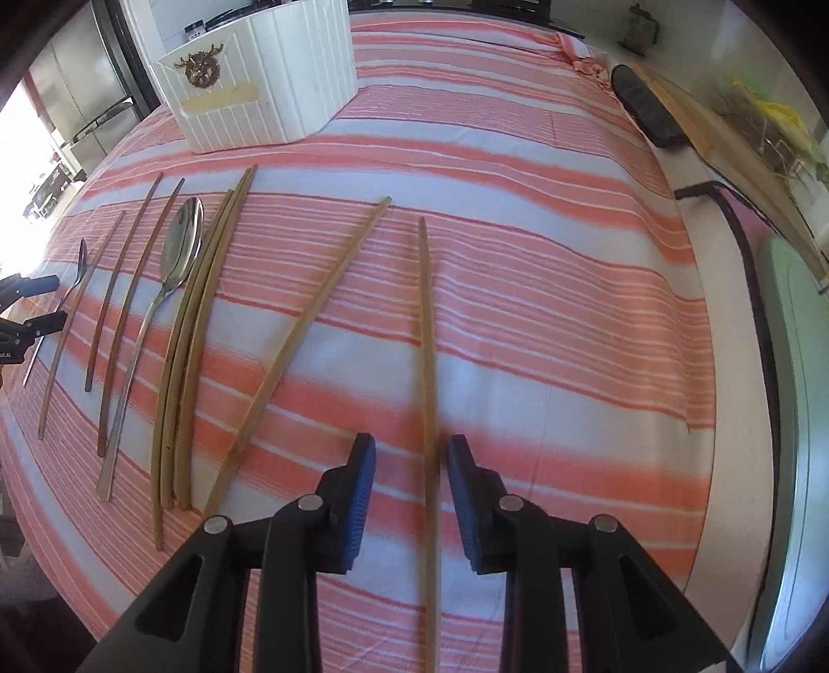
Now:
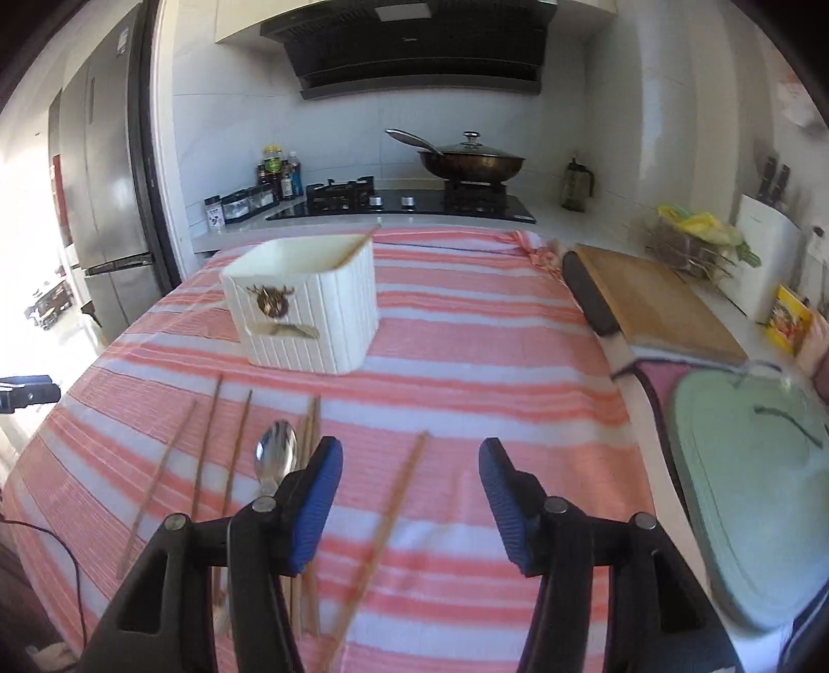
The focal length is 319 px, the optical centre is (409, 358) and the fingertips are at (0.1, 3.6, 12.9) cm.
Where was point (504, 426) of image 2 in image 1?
[511, 206]
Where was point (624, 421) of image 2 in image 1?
[688, 261]
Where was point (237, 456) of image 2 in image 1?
[146, 256]
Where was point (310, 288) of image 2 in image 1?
[240, 36]
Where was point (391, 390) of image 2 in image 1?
[352, 151]
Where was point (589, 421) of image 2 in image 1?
[642, 237]
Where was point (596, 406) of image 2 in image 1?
[650, 224]
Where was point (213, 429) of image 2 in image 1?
[135, 234]
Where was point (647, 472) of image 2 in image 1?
[713, 338]
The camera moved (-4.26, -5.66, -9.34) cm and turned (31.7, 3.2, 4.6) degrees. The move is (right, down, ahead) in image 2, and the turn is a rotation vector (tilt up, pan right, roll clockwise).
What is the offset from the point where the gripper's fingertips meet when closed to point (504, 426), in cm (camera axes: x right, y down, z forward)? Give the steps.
Same point in image 1: (511, 206)
Lens distortion: too large to triangulate
Estimated depth ≈ 28.8 cm
Right of the camera ≈ 9.0 cm
Down from the camera ≈ 6.5 cm
Offset = (right, down, depth) - fingertips = (9.0, 6.5, 28.8) - (0.1, 3.6, 12.9) = (8.9, 2.9, 15.9) cm
Would the fingertips close on that exact spot? no
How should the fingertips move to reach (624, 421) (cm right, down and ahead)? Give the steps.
Same point in image 1: (688, 261)
Lens distortion: too large to triangulate
Estimated depth ≈ 27.0 cm
Right of the camera ≈ 22.2 cm
Down from the camera ≈ 6.6 cm
Offset = (right, down, depth) - fingertips = (22.2, 6.6, 27.0) - (0.1, 3.6, 12.9) = (22.1, 3.0, 14.1) cm
Would the fingertips close on that exact spot? no
